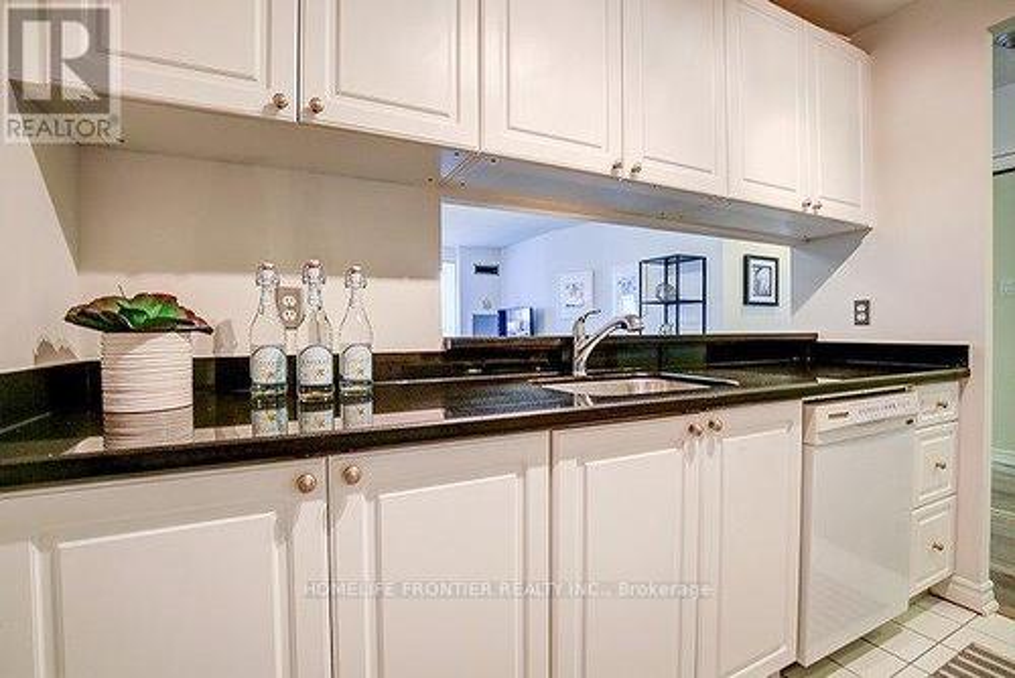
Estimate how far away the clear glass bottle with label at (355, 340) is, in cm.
110.9
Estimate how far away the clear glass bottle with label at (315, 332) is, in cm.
102.2
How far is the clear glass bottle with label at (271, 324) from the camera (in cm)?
101.1
